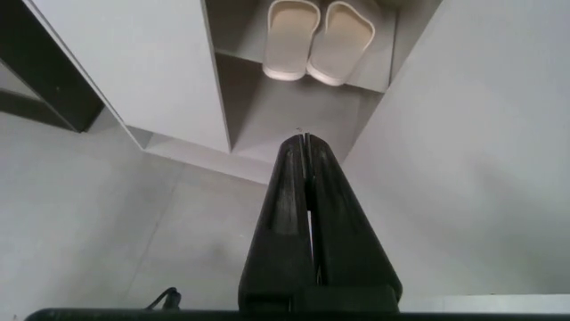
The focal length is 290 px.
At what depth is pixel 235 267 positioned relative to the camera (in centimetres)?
70.4

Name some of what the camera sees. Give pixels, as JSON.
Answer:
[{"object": "open door", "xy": [471, 160]}]

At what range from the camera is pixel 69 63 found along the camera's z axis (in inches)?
28.03

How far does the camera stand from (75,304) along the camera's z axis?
26.93 inches
